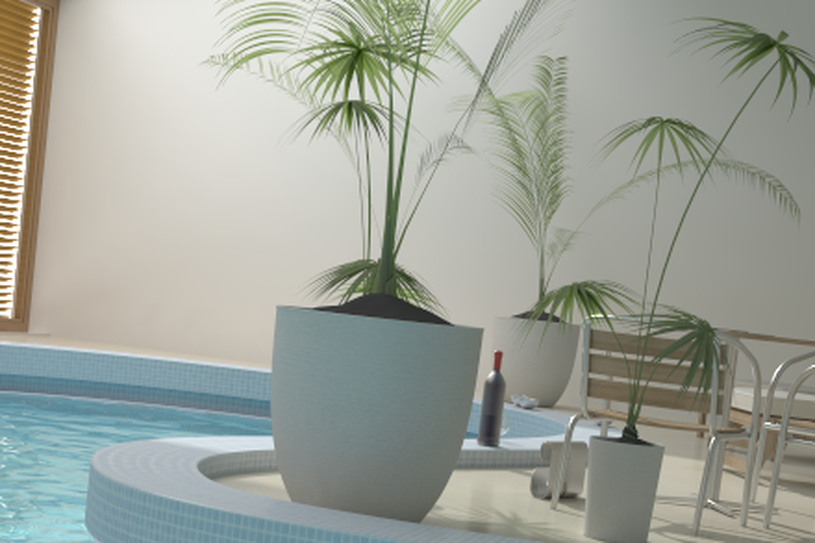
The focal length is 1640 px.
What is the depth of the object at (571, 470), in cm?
646.0
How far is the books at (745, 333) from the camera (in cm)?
657.1
